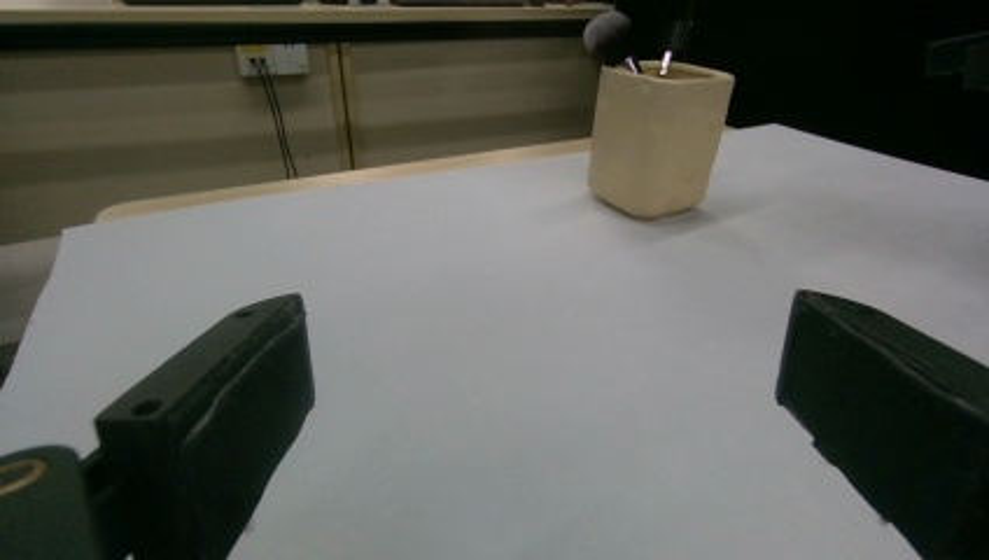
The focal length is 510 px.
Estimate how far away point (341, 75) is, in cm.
142.2
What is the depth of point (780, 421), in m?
0.231
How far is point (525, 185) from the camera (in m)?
0.469
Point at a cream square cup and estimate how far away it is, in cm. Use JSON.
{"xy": [661, 113], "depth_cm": 36.1}
